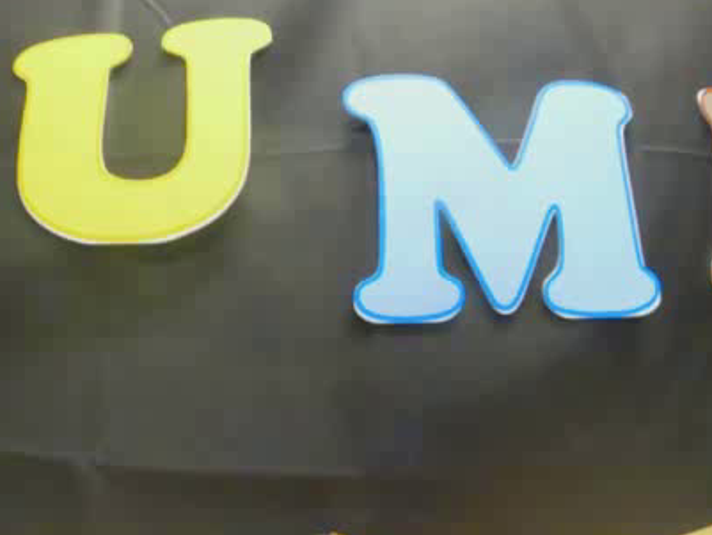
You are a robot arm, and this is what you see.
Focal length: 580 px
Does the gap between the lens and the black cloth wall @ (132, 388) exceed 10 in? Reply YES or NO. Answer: YES
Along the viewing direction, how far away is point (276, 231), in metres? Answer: 0.656 m
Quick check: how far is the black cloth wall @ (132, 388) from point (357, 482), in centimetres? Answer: 29.4 cm
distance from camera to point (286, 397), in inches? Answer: 24.5 in
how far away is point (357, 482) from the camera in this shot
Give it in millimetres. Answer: 624 mm
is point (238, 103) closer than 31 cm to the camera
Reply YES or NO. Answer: NO
